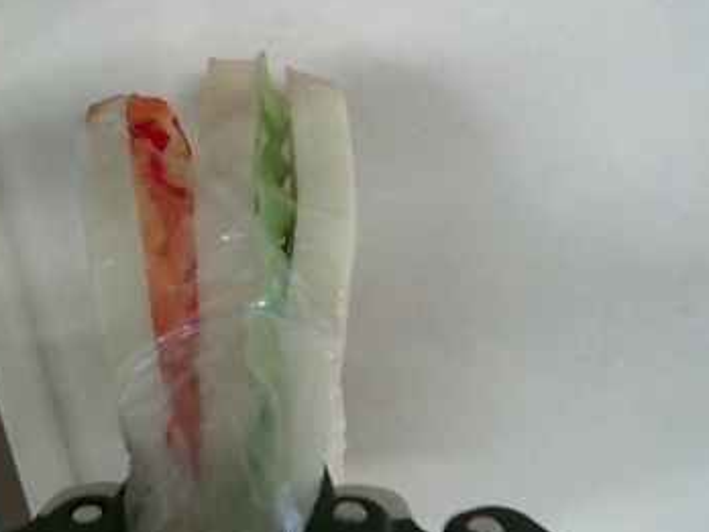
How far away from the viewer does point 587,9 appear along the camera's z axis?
0.185 metres

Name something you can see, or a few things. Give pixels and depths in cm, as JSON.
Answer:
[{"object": "sandwich", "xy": [223, 310], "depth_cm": 12.8}]

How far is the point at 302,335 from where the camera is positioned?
0.427 ft

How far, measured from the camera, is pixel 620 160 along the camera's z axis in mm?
198

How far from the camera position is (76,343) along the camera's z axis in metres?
0.217

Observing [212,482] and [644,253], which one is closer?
[212,482]

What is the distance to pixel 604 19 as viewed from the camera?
18.5 centimetres

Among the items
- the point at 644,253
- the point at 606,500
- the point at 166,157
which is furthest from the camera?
the point at 606,500

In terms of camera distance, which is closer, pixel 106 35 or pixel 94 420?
pixel 106 35

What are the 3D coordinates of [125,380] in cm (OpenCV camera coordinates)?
(-3.7, 1.8, 12.6)

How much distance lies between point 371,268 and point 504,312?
37 mm

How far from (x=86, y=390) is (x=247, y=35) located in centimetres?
10.9

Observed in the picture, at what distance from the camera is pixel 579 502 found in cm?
23.5

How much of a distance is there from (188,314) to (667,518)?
6.75 inches

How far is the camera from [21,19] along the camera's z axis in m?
0.184

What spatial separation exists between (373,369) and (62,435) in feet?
0.304

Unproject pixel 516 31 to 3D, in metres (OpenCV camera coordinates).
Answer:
(0.038, -0.056, 0.187)

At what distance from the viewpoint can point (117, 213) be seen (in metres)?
0.137
